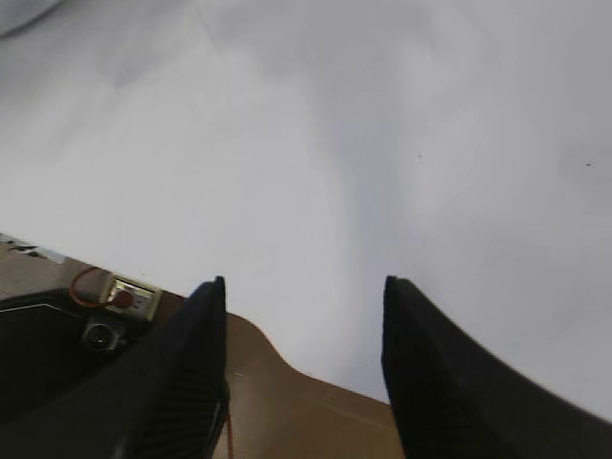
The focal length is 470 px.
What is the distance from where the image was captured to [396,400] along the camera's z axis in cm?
11.0

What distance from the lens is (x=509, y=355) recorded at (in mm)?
394

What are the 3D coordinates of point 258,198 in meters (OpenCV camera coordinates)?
(-0.040, -0.011, 0.374)

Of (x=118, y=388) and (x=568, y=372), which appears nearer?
(x=118, y=388)

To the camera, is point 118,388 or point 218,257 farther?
point 218,257

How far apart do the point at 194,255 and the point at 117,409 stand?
303 millimetres

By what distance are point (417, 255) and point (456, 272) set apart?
0.120 feet

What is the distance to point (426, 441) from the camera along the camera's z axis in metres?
0.088

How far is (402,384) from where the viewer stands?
0.105 metres

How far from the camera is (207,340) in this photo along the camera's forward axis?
0.322 feet

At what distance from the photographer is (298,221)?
37.8cm

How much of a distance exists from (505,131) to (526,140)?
2.1cm

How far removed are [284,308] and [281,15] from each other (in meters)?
0.239

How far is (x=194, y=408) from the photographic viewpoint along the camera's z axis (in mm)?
91

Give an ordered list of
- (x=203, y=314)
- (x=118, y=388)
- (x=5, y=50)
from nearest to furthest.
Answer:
1. (x=118, y=388)
2. (x=203, y=314)
3. (x=5, y=50)

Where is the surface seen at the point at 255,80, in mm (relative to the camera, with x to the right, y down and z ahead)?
(-42, -107, 381)

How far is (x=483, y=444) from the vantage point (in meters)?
0.061

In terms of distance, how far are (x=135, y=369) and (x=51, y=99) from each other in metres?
0.339

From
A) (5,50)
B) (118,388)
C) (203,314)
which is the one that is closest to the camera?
(118,388)

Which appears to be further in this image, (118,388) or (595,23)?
(595,23)

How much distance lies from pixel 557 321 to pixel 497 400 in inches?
15.23

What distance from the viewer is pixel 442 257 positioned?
0.393 m

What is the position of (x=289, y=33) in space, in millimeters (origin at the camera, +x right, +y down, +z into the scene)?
(-16, -147, 389)
